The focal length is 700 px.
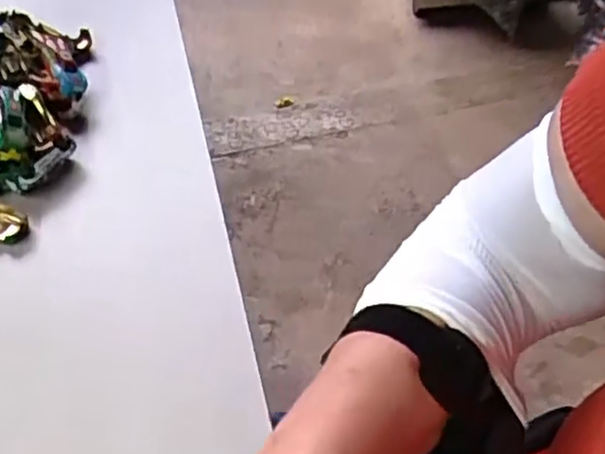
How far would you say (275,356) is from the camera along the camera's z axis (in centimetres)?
127.7

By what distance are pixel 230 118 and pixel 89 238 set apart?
4.060ft

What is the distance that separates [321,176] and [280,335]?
48.2 cm

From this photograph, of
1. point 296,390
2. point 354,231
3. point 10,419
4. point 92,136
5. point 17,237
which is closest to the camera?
point 10,419

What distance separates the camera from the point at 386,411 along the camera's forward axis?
27.8cm

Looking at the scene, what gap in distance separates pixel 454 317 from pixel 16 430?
0.914 feet

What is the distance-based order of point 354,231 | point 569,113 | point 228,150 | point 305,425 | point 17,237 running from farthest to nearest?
point 228,150 > point 354,231 > point 17,237 > point 569,113 > point 305,425

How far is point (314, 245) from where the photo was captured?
1468 mm

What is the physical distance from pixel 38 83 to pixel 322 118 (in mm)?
1249

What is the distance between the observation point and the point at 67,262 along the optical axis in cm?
51.1

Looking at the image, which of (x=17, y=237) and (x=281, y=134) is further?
(x=281, y=134)

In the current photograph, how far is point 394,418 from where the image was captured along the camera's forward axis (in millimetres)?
281

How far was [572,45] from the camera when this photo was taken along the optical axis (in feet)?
6.446

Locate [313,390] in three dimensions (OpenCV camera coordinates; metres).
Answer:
(0.004, 0.069, 0.294)

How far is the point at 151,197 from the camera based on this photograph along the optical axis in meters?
0.552

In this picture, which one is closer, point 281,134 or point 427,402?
point 427,402

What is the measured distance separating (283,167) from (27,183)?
1152 millimetres

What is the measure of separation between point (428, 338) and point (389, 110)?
1524mm

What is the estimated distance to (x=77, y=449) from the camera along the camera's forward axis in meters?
0.416

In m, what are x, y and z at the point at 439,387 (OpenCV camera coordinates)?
(0.060, 0.070, 0.308)

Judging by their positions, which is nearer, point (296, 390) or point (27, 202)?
point (27, 202)

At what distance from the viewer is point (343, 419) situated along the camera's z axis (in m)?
0.267

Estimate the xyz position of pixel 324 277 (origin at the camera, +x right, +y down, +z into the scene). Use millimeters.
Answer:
(45, 101, 1418)
